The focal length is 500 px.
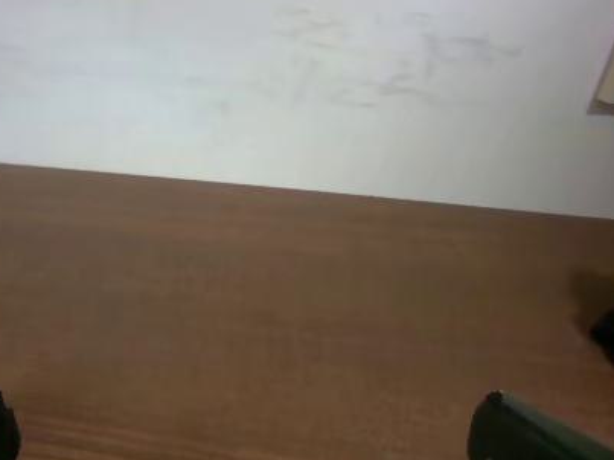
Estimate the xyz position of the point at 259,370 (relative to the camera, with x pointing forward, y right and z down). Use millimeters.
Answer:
(342, -34, 98)

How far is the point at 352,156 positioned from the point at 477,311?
24.4cm

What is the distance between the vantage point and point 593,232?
2.030 feet

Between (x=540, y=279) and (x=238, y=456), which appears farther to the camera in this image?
(x=540, y=279)

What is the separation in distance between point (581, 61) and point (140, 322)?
519 mm

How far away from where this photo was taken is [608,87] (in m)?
0.57

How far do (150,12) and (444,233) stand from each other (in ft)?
1.32

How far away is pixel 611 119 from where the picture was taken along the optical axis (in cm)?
59.2

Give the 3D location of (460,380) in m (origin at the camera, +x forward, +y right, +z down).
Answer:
(0.366, 0.108, 0.107)

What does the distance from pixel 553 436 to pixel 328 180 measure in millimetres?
551

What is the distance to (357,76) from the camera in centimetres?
56.2

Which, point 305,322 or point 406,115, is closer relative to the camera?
point 305,322

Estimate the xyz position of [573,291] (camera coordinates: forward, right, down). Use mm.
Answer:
(496, 246, 58)

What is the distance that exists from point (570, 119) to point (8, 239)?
0.61 m

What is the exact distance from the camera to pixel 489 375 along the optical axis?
0.38m

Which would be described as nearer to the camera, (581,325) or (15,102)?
(581,325)

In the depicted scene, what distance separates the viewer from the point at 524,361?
39.5 cm

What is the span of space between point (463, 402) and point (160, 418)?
0.658ft

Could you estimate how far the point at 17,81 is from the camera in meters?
0.55

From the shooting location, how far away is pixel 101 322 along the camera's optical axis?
362 millimetres

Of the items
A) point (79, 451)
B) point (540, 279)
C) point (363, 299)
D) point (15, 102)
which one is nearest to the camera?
point (79, 451)

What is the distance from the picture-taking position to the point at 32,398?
0.29 m

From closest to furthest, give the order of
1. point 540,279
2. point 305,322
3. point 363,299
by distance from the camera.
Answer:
point 305,322 < point 363,299 < point 540,279
